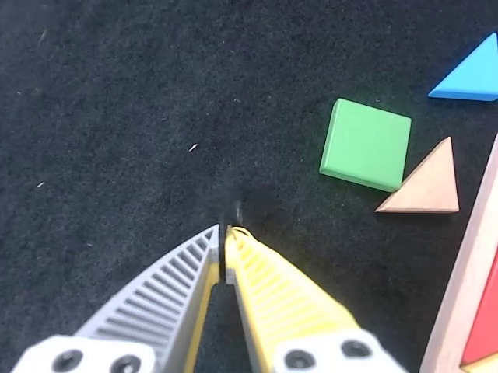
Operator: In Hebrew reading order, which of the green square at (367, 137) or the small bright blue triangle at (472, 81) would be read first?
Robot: the small bright blue triangle
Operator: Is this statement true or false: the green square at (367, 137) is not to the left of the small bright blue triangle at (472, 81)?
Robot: false
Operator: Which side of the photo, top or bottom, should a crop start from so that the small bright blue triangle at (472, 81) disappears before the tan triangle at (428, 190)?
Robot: top
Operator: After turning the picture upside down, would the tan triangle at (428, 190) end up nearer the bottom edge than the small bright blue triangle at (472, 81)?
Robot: no
